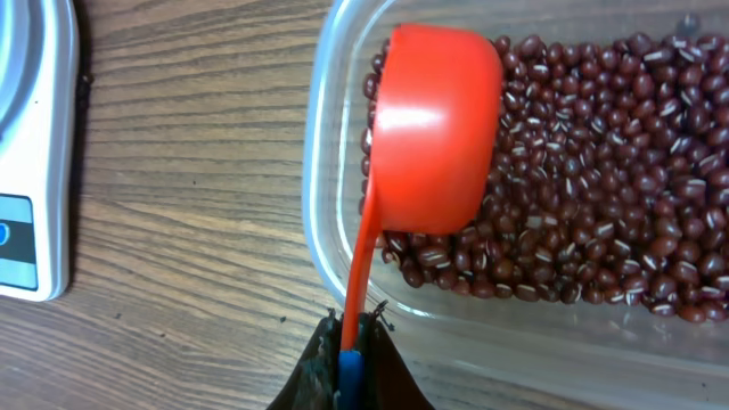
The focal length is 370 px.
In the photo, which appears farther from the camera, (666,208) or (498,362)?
(498,362)

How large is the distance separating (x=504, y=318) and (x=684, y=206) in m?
0.075

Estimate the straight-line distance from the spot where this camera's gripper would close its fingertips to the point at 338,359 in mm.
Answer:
24

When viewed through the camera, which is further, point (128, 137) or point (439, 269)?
point (128, 137)

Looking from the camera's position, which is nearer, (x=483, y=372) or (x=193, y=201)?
(x=483, y=372)

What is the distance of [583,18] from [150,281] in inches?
9.81

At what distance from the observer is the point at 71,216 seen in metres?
0.225

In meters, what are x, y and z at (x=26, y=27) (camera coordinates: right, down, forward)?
(-0.177, -0.093, 0.194)

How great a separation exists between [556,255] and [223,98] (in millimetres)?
174

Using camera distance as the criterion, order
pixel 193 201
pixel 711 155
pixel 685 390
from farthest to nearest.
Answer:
pixel 193 201 > pixel 685 390 > pixel 711 155

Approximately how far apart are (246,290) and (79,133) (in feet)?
0.484

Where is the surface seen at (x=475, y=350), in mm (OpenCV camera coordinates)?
(49, 64, 160)

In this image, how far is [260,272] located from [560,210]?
0.459ft

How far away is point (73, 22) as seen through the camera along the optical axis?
0.697 ft

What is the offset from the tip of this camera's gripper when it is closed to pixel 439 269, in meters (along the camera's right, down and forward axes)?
(0.030, -0.010, 0.046)

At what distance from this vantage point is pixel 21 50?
193 millimetres

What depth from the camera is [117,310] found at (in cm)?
21.4

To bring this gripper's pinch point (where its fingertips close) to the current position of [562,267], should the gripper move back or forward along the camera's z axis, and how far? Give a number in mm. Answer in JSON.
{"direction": "forward", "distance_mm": 31}

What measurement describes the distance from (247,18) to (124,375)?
213mm

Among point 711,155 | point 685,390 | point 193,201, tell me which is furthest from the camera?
point 193,201

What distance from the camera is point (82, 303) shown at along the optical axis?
0.222m

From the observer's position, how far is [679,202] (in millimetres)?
119

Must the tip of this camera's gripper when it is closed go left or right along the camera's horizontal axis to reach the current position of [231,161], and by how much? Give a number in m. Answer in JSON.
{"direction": "left", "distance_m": 0.068}

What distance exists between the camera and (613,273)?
12.0 cm

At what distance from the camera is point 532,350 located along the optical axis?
0.505 feet

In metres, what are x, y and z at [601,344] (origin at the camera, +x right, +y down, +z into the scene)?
(0.096, 0.057, 0.147)

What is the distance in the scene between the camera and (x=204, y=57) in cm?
20.1
